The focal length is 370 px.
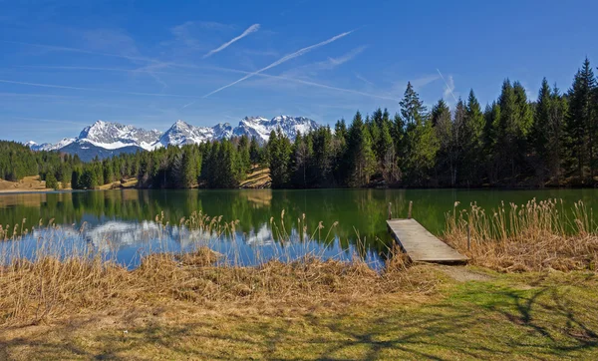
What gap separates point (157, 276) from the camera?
890cm

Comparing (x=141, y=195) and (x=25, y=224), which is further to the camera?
(x=141, y=195)

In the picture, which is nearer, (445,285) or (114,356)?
(114,356)

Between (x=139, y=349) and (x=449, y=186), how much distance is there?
60510mm

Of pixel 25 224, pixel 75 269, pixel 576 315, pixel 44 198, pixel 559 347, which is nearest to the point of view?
pixel 559 347

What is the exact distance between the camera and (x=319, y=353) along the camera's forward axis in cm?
461

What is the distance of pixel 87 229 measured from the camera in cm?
2305

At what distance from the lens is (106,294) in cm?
754

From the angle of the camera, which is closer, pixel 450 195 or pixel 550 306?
pixel 550 306

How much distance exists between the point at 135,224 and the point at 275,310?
22664mm

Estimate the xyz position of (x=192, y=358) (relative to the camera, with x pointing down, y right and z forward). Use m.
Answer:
(2.19, -1.30, 4.59)

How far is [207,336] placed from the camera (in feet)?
17.4

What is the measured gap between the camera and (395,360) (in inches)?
169

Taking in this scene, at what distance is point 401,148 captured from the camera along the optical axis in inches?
2613

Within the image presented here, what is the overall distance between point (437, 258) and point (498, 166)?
5247cm

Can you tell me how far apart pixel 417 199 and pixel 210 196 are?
32.1 meters

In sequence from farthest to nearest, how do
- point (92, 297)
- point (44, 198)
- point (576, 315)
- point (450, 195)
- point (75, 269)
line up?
point (44, 198), point (450, 195), point (75, 269), point (92, 297), point (576, 315)

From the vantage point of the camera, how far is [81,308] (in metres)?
6.80

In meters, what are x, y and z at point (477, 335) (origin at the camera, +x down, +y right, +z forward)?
(2.07, 2.39, 4.99)

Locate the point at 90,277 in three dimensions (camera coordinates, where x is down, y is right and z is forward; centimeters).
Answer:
(214, -459, 821)

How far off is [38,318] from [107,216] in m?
29.0

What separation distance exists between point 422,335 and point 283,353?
190 centimetres

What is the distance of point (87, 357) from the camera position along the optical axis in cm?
463
